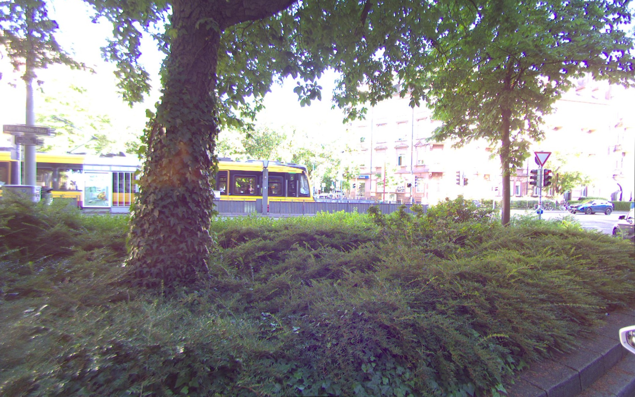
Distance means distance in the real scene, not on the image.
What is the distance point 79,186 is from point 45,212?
14.4 metres

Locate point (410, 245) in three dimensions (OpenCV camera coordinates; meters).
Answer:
(1.33, 0.63, 4.75)

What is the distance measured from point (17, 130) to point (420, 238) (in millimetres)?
11004

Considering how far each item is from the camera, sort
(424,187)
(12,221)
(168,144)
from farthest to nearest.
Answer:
(424,187) → (12,221) → (168,144)

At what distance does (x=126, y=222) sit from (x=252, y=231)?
264cm

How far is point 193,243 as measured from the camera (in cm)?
348

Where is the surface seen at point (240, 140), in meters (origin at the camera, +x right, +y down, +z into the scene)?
(-9.32, -6.81, 38.35)

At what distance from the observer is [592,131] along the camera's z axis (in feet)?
165

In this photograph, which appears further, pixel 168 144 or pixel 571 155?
pixel 571 155

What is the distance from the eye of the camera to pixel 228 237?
19.2 feet

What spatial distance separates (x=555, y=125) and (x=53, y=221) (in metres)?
59.3

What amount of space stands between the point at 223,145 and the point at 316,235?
4016 centimetres

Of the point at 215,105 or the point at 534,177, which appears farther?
the point at 534,177

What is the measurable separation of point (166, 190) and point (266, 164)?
733 inches

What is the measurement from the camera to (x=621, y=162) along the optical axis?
5155 centimetres

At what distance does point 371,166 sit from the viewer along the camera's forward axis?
51.0 m

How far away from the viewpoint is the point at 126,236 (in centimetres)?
325

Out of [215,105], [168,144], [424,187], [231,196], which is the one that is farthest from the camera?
[424,187]

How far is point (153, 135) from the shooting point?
331 centimetres

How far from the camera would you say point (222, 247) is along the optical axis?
5453 mm

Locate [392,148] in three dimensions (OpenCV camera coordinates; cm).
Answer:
(1090, -760, 4876)

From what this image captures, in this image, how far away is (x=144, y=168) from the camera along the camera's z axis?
331 cm
